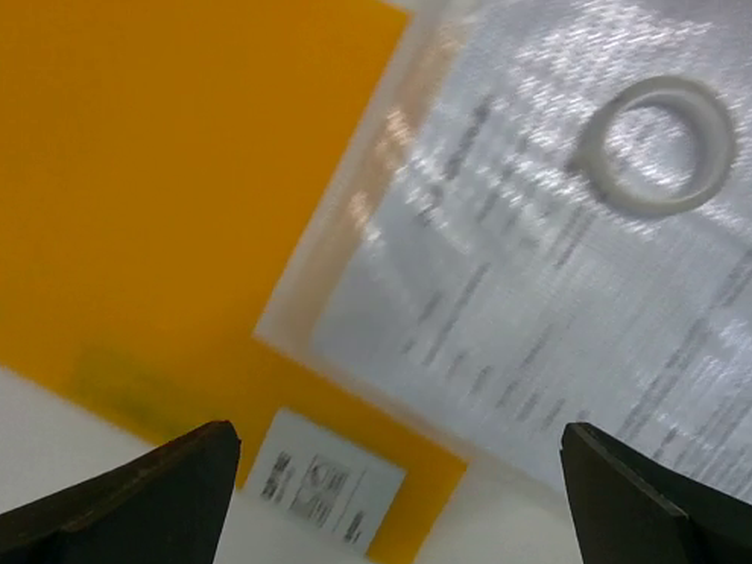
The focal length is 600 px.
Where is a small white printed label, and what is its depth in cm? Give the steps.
Position in the image: (331, 484)
Edge pixels: (261, 448), (385, 513)
Span in the image = √((385 − 261)² + (513 − 448)²) = 140 px
Real span ≈ 7.0 cm
Distance from the camera = focal length × real span ÷ span in the image = 600 × 7.0 ÷ 140 = 30.0 cm
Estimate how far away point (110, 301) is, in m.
0.298
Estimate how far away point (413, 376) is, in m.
0.278
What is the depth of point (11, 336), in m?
0.314
